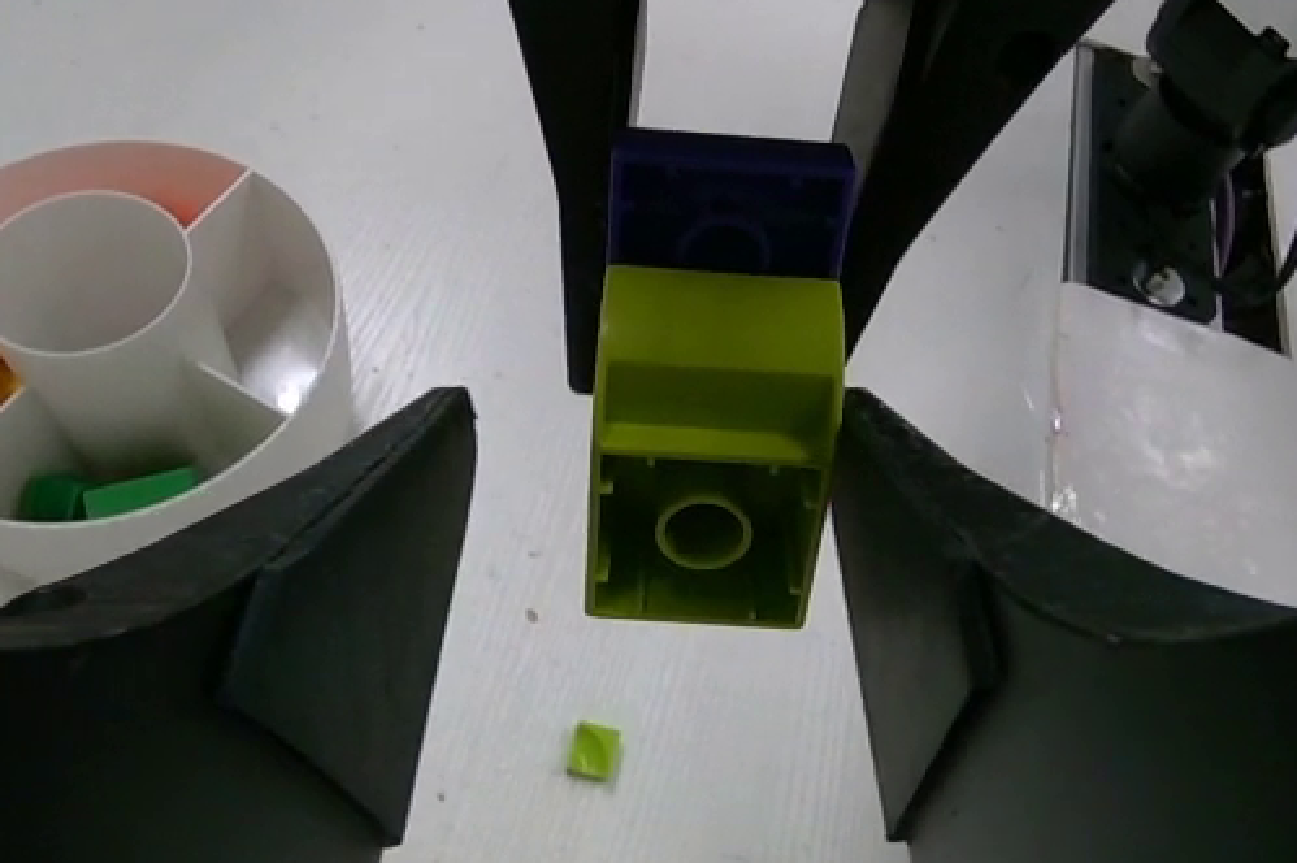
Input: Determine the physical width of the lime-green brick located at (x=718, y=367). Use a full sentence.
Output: The lime-green brick located at (x=718, y=367) measures 3.0 centimeters across.
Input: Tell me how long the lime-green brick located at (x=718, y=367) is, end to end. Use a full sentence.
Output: The physical length of the lime-green brick located at (x=718, y=367) comes to roughly 5.0 centimeters.
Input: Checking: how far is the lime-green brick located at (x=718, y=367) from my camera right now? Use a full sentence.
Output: The lime-green brick located at (x=718, y=367) lies at roughly 12.6 centimeters from the camera.
